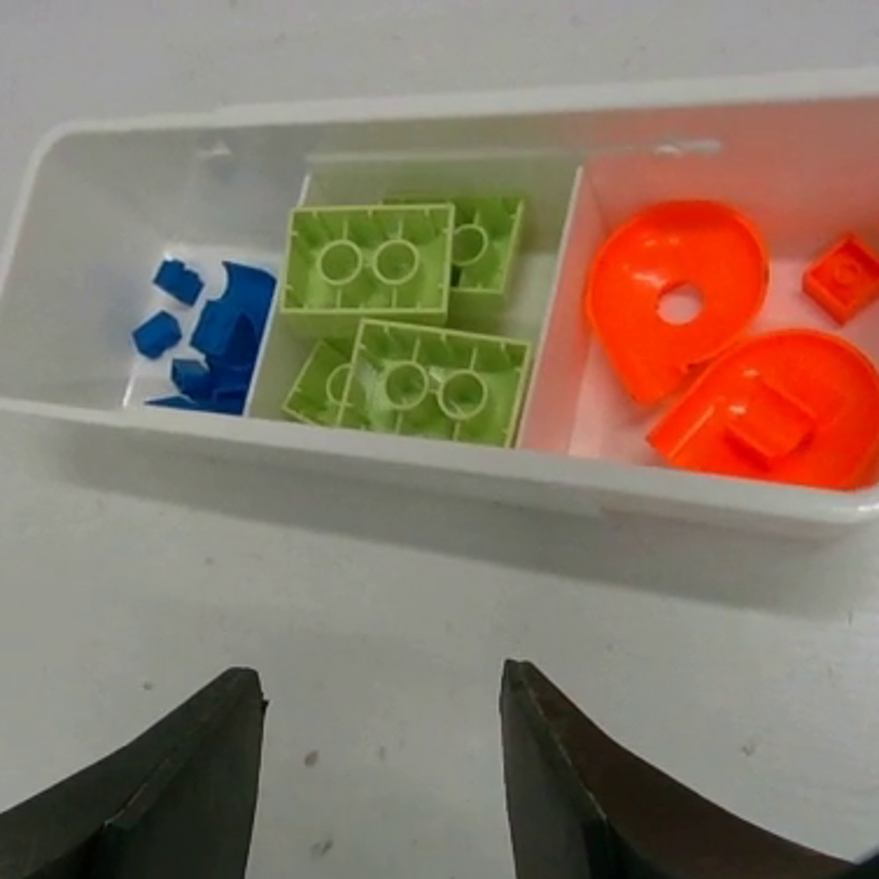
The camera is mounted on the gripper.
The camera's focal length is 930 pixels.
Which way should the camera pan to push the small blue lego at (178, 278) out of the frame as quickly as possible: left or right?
right
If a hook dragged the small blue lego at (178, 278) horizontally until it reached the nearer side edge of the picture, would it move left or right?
left
